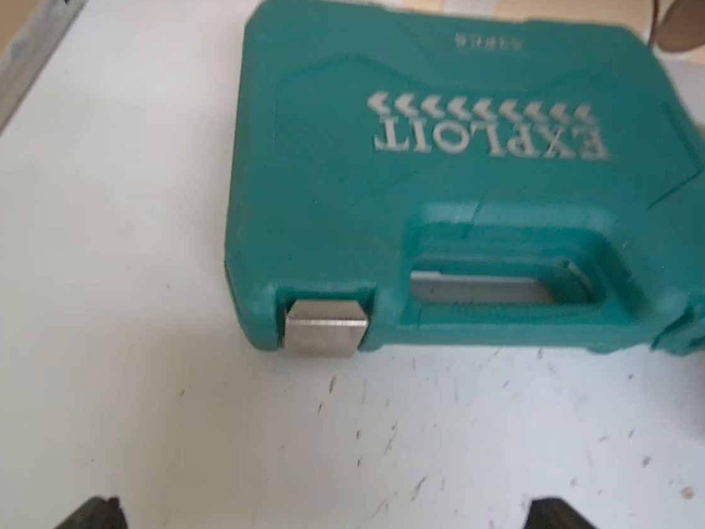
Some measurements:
At what distance from the camera does the green tool case at pixel column 476, row 197 appear?
1. 66.8 cm
2. 35.7 cm
3. 19.0 cm

3. 19.0 cm

The point at column 176, row 31 or the point at column 235, row 504, farther from camera?
1. the point at column 235, row 504
2. the point at column 176, row 31

2. the point at column 176, row 31

Quick one: depth of the point at column 498, row 394?
1. 20.7 cm
2. 34.2 cm

1. 20.7 cm

How far off is the point at column 442, row 232 from whoever took this picture?
1. 18.8 cm
2. 30.2 cm

1. 18.8 cm

